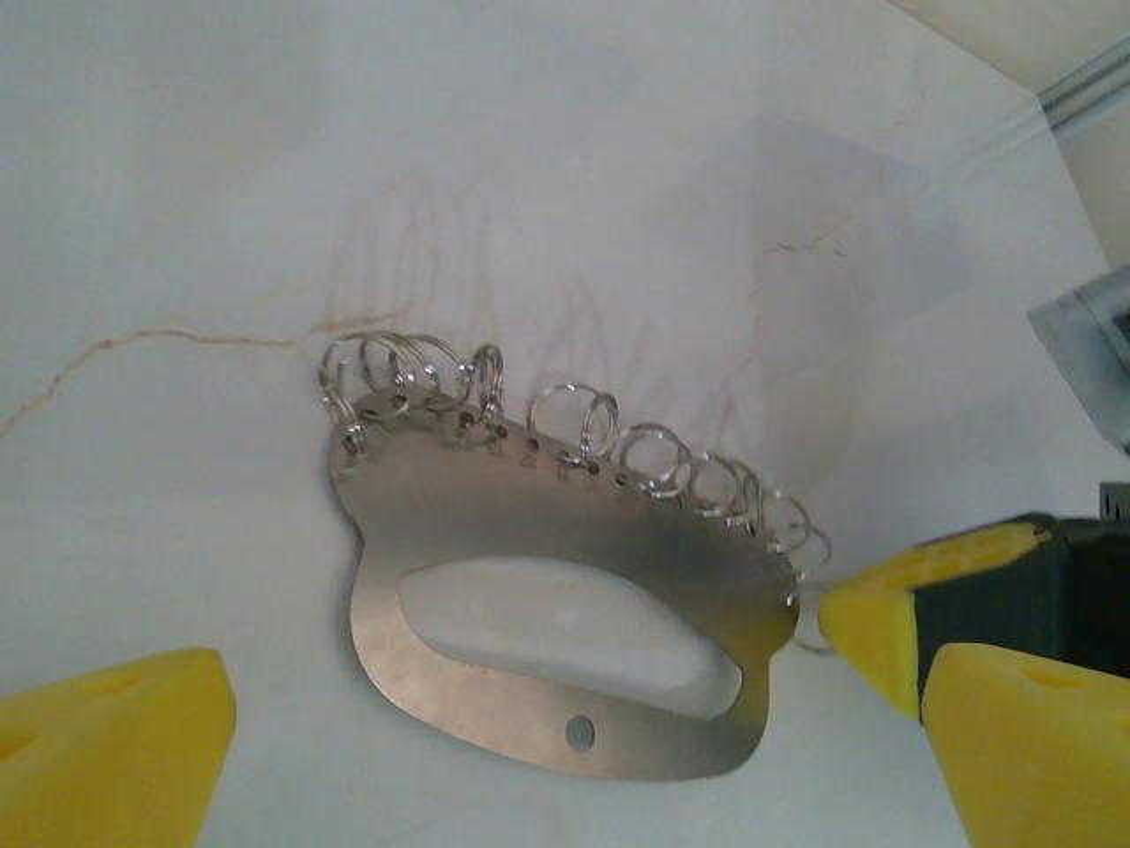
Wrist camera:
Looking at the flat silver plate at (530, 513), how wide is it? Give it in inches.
About 3.1 inches.

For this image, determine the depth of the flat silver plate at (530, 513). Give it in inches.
About 7.5 inches.

